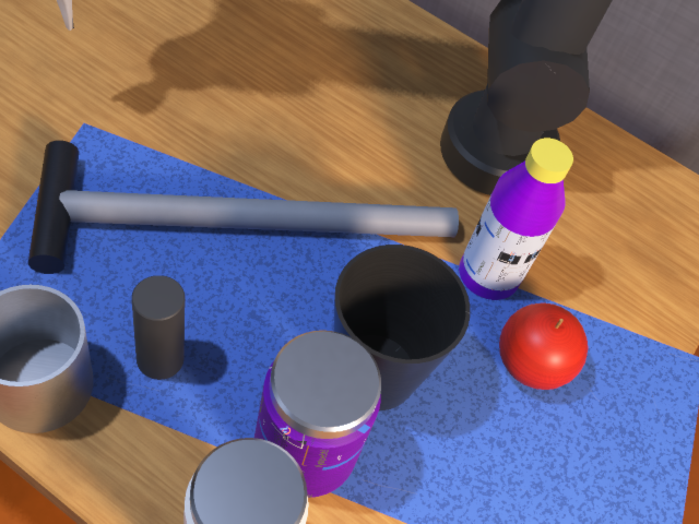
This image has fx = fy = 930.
[request] Can you tell how far the cylinder located at 158,326 is from the camera?
[reply] 60 centimeters
[request] What's the depth of the jar located at 320,405 in this frame?
[reply] 55 centimeters
[request] What's the camera-distance offset of point 411,251 beyond point 310,418?
[reply] 9 centimeters
[request] The bottle located at 517,222 — depth?
[reply] 67 centimeters
[request] the depth at the mug located at 23,352?
[reply] 66 centimeters
[request] Which of point 498,225 and point 311,469 is the camera farther from?
[reply] point 498,225
